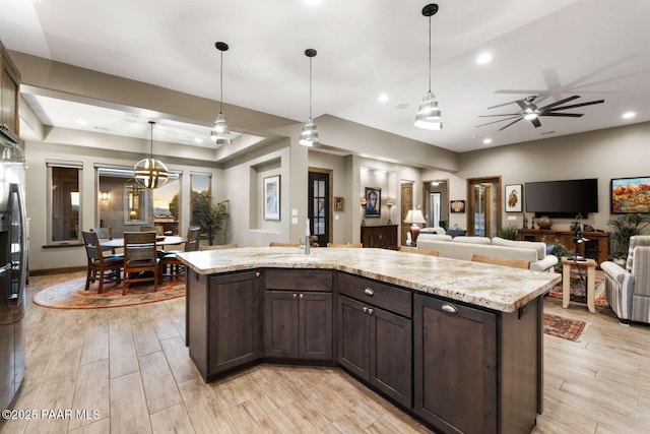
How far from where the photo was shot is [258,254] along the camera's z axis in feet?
9.00

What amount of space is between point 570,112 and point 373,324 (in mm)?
6520

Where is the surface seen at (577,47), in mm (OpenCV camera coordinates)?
(2959, -1989, 3332)

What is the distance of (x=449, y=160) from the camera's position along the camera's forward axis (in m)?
8.88

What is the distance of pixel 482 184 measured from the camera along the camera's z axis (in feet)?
29.6

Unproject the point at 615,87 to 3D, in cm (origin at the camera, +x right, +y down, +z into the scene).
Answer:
(457, -202, 446)

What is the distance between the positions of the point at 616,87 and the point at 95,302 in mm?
8526

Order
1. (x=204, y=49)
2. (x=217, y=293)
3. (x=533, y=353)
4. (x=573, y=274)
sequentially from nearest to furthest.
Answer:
(x=533, y=353) < (x=217, y=293) < (x=204, y=49) < (x=573, y=274)

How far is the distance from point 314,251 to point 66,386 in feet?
7.32

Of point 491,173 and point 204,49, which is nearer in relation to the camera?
point 204,49

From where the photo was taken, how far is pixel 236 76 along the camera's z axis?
11.6ft

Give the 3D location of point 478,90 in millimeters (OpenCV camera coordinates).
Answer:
(2402, -1966, 4438)

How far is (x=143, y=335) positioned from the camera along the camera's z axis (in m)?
3.04

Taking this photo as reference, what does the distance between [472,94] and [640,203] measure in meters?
5.10

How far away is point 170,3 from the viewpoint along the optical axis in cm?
233

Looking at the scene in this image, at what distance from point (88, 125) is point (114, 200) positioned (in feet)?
6.12

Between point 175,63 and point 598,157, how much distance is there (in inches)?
354

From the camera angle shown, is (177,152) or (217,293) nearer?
(217,293)

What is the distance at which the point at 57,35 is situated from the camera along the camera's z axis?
272cm

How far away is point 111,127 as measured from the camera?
5965 mm

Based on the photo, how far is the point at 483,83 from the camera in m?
4.20

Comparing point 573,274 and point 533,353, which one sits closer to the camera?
point 533,353

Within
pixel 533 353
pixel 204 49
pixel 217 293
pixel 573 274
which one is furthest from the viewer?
pixel 573 274
